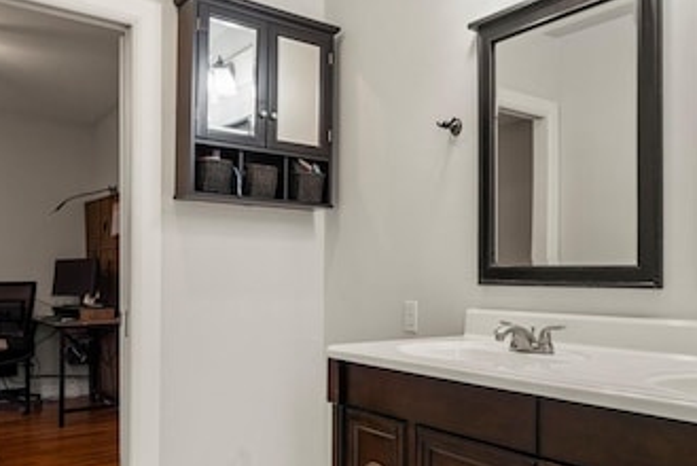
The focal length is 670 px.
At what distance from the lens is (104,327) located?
6.00 meters

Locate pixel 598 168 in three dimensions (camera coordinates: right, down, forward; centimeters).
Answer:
(72, -19, 184)

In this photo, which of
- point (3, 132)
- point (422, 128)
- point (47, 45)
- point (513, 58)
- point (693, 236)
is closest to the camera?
point (693, 236)

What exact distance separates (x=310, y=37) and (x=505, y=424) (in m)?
2.11

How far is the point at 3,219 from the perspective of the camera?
270 inches

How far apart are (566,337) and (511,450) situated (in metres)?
0.62

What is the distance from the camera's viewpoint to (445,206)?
244 centimetres

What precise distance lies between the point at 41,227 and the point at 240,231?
4.78m

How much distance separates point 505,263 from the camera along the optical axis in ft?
7.03

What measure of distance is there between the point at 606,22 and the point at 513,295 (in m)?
0.88

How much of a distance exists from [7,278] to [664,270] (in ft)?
21.4

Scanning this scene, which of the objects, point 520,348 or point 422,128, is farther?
point 422,128

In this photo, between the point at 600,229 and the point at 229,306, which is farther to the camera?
the point at 229,306

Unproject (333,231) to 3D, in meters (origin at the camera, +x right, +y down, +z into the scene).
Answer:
(-0.05, 0.00, 3.06)

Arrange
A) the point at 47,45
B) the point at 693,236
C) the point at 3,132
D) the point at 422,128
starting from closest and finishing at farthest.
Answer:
the point at 693,236 < the point at 422,128 < the point at 47,45 < the point at 3,132

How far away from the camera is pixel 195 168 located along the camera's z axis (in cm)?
270

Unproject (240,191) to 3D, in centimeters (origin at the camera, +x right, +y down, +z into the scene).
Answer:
(-41, -16, 278)

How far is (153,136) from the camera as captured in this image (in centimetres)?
274

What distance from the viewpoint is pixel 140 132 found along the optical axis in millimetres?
2735

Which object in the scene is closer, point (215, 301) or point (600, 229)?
point (600, 229)

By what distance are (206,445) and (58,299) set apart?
4.75 m

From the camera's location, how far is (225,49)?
276 centimetres

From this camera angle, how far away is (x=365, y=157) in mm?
2872
